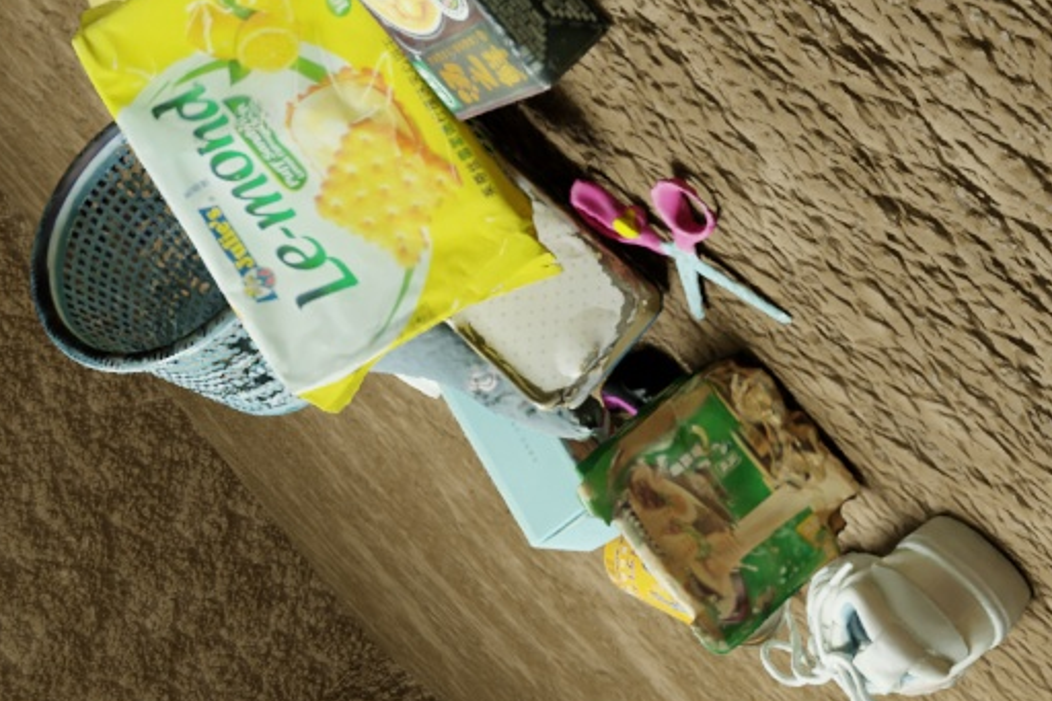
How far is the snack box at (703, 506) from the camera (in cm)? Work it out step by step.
Opposite edges: (616, 583), (814, 422)
Real size ~ 13.3 cm
Size in the image = sqrt((814 - 616)**2 + (583 - 422)**2) = 255 px
Focal length ~ 1890 px
Distance from the camera = focal length * real size / size in the image = 1890 * 13.3 / 255 = 98.6 cm
